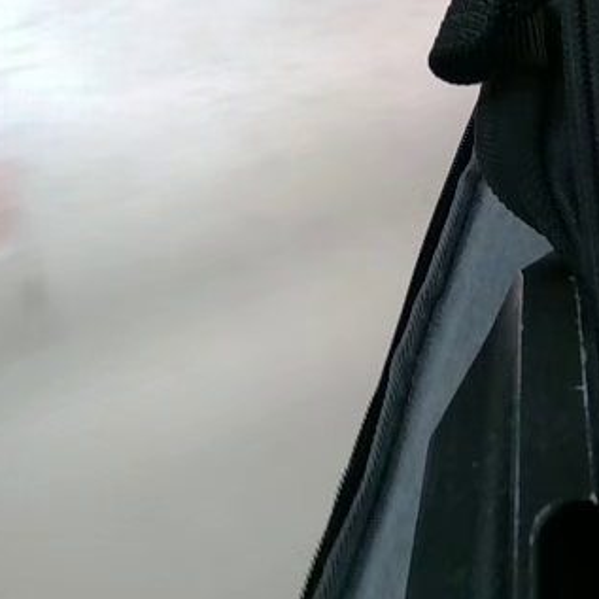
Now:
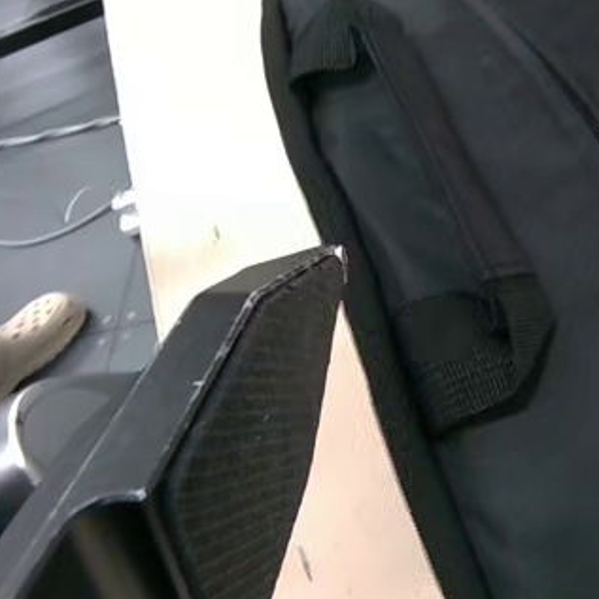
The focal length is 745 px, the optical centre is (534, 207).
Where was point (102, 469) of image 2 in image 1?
on the gripper
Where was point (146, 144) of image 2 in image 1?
out of view
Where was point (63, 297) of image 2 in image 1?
out of view
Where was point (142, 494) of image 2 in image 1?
on the gripper
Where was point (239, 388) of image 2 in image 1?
on the gripper
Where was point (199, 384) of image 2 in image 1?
on the gripper
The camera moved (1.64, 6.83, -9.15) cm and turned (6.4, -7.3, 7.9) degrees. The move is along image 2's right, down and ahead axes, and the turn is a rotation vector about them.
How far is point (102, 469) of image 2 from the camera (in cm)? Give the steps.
Match in image 1: it moves with the camera, so can't triangulate
Estimated depth ~ 5.8 cm
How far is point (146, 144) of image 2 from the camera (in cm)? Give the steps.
Match in image 1: out of view, so can't triangulate
Estimated depth ~ 35.5 cm
